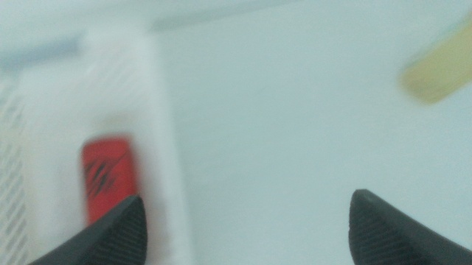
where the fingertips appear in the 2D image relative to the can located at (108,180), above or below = below
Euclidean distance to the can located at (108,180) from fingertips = 0.234 m
